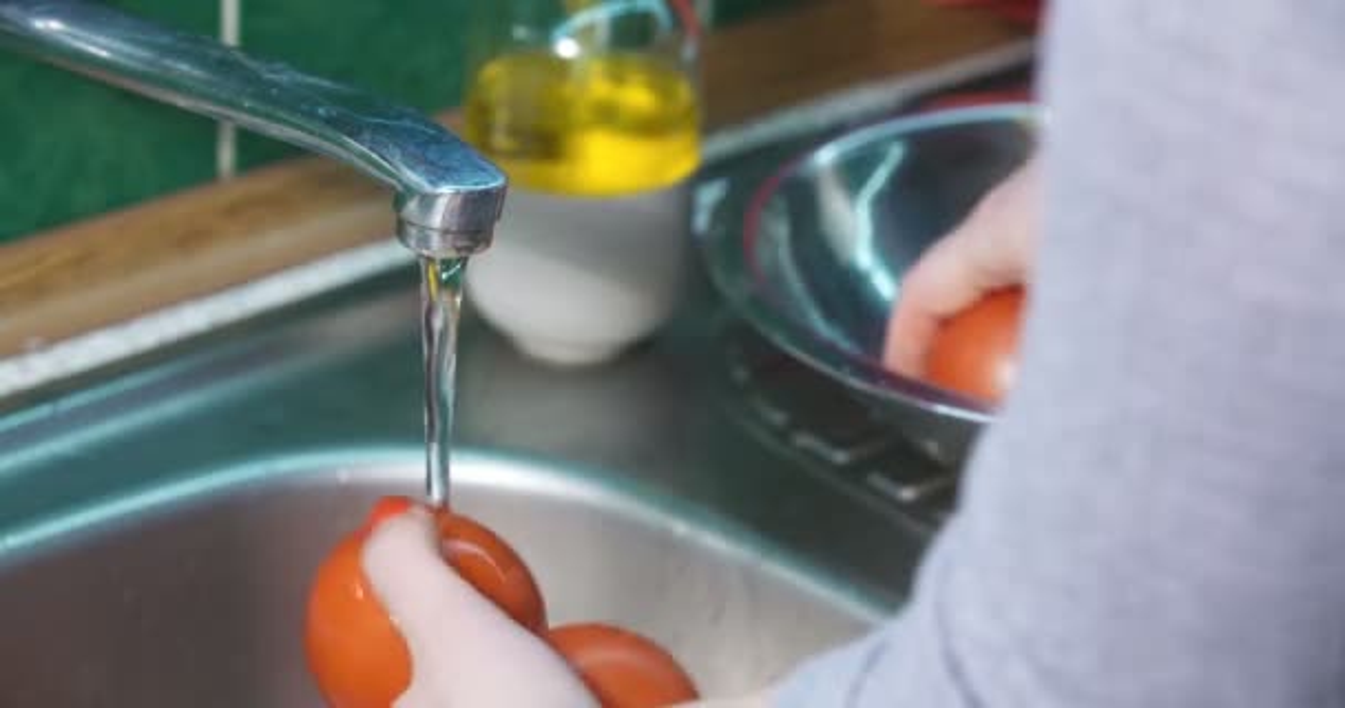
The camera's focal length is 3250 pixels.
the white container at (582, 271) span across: 0.10 m
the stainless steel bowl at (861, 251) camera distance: 1.52 m
